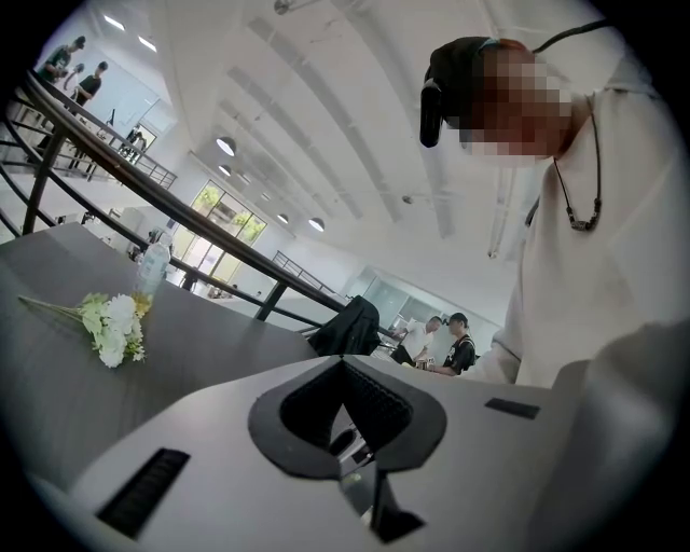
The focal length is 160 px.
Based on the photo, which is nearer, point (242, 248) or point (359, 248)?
point (242, 248)

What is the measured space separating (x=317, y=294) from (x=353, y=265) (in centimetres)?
418.7

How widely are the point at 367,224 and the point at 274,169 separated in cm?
382.9

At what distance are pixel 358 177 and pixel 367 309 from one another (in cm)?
388.3

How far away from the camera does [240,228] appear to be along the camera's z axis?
637.2 cm

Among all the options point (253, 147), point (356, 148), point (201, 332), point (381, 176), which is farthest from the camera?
point (253, 147)

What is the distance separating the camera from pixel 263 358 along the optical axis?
20.50 inches

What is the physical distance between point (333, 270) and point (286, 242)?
10.842 ft

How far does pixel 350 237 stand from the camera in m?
5.586

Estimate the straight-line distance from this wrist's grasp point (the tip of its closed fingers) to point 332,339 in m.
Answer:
0.804

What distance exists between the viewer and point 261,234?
6.861 m

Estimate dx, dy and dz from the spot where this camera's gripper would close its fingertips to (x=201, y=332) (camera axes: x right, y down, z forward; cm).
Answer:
(-45.9, 12.8, 29.6)

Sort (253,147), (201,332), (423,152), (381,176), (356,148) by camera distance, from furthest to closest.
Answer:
(253,147) > (381,176) > (356,148) > (423,152) > (201,332)

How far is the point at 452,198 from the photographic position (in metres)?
2.592

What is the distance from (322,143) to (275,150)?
1.815 meters

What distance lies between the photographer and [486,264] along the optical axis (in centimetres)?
281.5

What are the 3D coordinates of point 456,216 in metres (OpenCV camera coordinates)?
(2.343, -1.232, 2.854)

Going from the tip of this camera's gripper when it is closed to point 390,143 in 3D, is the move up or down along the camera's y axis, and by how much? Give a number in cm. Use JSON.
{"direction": "up", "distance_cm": 248.0}

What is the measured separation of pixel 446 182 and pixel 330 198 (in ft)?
12.421

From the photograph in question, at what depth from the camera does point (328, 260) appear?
581.7 centimetres

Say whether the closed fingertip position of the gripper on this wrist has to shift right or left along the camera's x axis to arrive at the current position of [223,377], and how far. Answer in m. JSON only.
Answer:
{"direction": "left", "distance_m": 0.320}

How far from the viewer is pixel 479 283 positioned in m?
2.809

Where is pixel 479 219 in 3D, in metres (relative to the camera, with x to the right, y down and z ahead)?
(2.593, -1.075, 2.480)

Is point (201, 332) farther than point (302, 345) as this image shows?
No

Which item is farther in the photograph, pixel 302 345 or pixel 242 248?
pixel 302 345

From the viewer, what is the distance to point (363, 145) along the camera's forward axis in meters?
2.819

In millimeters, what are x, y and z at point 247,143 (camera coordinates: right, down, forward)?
(-3107, -4304, 3987)
